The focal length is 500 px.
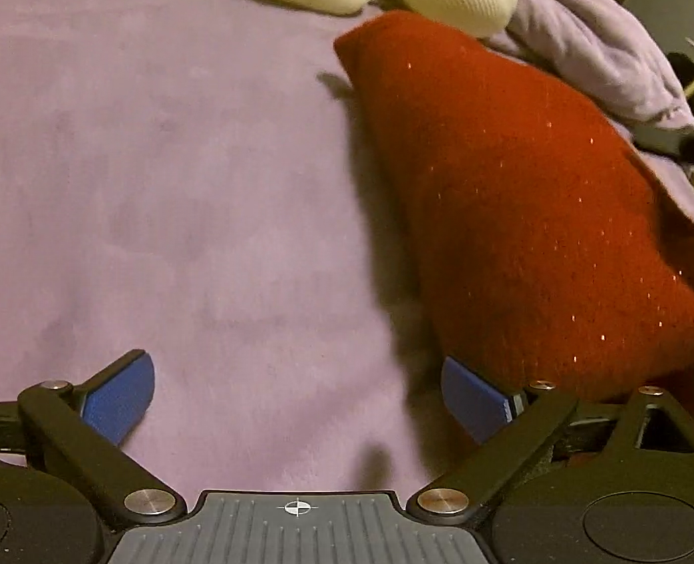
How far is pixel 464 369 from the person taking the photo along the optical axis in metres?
0.13

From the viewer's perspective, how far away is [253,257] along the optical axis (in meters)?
0.22

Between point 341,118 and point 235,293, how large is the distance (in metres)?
0.17

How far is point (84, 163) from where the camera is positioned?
20.6 centimetres

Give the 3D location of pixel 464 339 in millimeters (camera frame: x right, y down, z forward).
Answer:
(42, 21, 174)

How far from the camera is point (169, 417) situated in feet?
0.52

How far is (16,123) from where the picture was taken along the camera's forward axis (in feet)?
0.66

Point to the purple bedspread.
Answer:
(62,164)

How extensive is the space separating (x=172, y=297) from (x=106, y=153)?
0.09 m

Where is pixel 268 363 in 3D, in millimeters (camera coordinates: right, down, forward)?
(-29, 31, 187)

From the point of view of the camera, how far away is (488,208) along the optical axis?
0.620 ft

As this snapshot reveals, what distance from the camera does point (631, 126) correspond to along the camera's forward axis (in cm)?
62.6

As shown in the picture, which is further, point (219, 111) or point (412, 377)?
point (219, 111)

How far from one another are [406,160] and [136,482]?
203 mm

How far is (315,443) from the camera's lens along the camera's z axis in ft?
0.57

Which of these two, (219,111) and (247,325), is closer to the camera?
(247,325)

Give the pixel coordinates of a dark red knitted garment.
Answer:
(527, 210)

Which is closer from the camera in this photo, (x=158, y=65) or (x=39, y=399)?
(x=39, y=399)

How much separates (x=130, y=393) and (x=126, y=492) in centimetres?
6.1
